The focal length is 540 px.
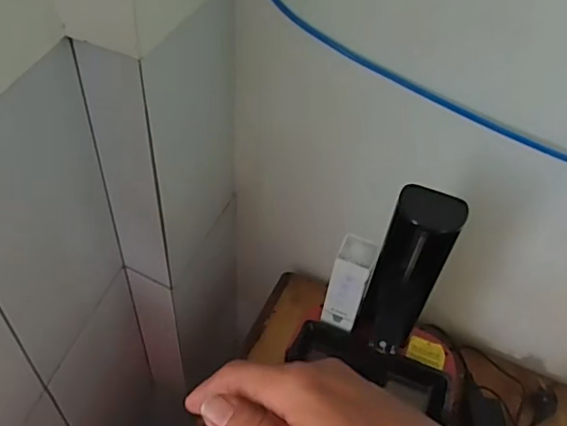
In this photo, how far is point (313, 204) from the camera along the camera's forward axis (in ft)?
3.10

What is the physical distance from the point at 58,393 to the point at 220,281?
1.227 ft

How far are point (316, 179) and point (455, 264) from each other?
27.2cm

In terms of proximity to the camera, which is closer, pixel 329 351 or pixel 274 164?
pixel 329 351

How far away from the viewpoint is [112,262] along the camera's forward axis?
81.8 cm

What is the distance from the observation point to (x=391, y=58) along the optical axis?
697 millimetres

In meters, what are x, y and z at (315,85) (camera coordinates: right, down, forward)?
(0.048, -0.193, 0.818)

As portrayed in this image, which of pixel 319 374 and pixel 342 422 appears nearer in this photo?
pixel 342 422

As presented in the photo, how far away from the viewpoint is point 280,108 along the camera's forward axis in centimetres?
86.9

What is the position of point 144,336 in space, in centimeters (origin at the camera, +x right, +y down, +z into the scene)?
(-26.2, 23.1, 101.7)

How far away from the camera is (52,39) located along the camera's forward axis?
0.54m

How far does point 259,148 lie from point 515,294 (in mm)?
480

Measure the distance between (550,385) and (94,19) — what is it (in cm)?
83.9

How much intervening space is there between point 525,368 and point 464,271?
7.40 inches

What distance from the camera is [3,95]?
1.632 feet

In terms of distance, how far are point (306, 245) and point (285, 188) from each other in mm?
114

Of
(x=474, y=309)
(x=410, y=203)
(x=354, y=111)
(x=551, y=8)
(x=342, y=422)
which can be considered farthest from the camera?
(x=474, y=309)

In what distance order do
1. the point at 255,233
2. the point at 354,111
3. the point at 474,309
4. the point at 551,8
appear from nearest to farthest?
1. the point at 551,8
2. the point at 354,111
3. the point at 474,309
4. the point at 255,233

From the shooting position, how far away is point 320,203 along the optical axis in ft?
3.07

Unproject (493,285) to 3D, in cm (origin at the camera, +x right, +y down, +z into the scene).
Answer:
(34.1, 11.8, 87.9)

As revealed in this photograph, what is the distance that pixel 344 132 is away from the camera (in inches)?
32.96

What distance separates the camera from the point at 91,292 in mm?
773

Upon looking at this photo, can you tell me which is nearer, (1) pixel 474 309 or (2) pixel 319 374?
(2) pixel 319 374
